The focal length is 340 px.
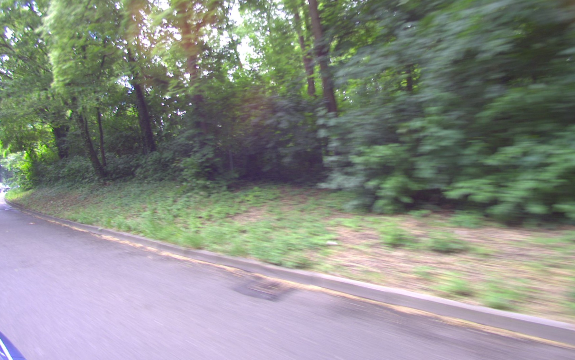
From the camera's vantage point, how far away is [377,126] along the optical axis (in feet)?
22.2

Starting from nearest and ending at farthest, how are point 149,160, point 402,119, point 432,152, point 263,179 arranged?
point 432,152
point 402,119
point 263,179
point 149,160

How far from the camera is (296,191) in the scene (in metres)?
10.3

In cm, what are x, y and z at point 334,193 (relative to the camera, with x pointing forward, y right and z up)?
(895, 123, -35)

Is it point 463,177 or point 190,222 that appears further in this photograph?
point 190,222

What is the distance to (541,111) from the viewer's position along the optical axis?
5.58 meters

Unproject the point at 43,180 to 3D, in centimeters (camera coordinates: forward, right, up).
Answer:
(2346, -1762, -4)

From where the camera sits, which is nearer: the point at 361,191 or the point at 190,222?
the point at 190,222

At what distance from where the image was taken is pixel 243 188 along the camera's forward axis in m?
11.3

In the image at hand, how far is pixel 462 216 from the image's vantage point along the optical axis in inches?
238

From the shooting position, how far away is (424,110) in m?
7.66

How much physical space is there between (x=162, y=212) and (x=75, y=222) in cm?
313

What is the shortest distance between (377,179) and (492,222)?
2013 mm

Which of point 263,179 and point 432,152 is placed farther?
point 263,179

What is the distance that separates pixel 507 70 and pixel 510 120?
5.74ft

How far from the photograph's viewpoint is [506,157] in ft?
17.8

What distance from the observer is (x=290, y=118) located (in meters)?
11.5

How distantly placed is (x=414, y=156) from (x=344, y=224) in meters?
1.85

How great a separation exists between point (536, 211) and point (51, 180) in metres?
26.7

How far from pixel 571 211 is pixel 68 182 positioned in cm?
2233

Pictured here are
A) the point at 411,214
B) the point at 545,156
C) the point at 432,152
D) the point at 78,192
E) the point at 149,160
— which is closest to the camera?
the point at 545,156

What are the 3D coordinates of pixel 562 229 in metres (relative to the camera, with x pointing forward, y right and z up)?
(4.94, 3.81, -0.67)

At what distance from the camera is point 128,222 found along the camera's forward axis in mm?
8909
